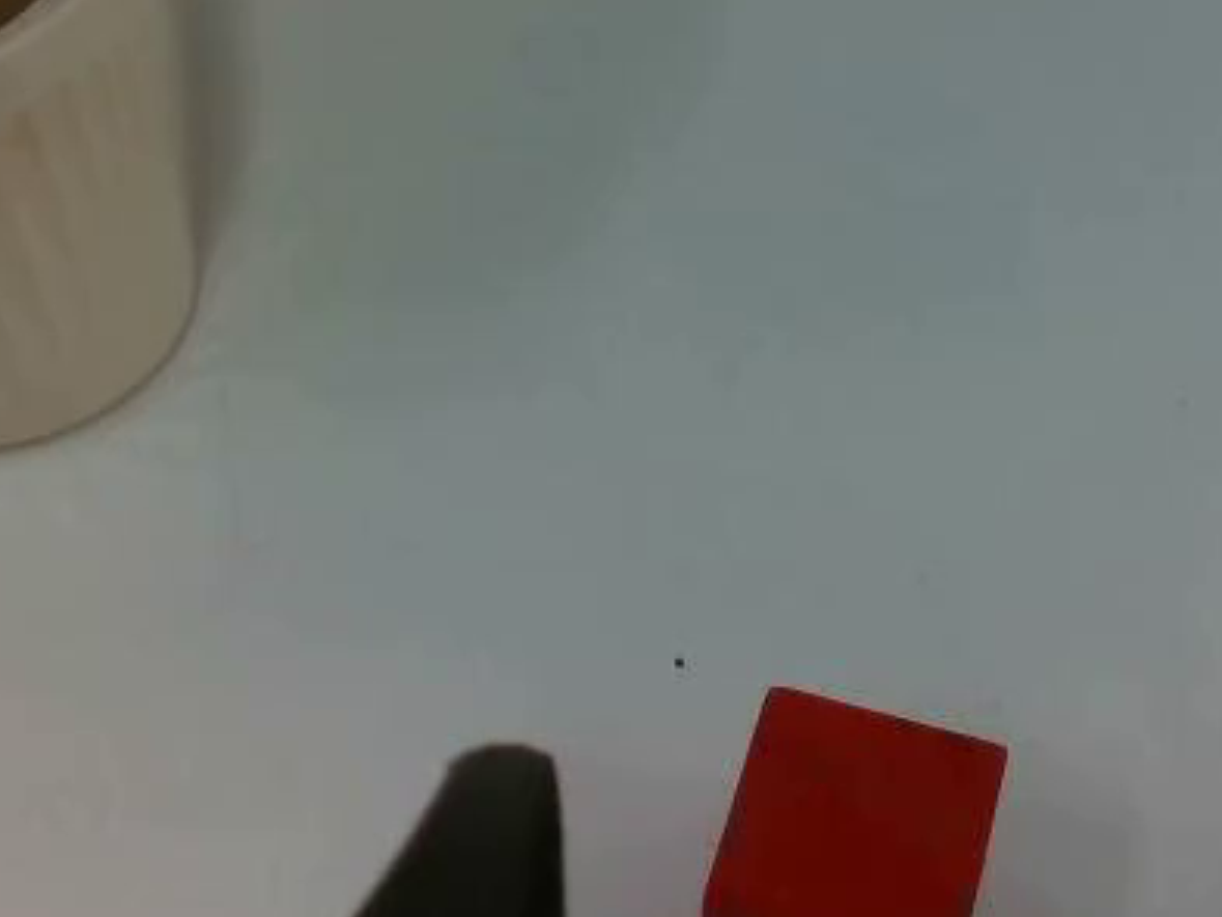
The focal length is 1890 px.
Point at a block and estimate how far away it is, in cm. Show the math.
Location: (856, 875)
Edges: (718, 844), (973, 902)
Span in pixels = √((973 - 718)² + (902 - 844)²) = 262 px
Physical span ≈ 4.7 cm
Distance = focal length × physical span / span in pixels = 1890 × 4.7 / 262 = 33.9 cm
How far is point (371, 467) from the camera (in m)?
0.481
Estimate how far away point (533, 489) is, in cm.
47.5
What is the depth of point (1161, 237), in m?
0.528
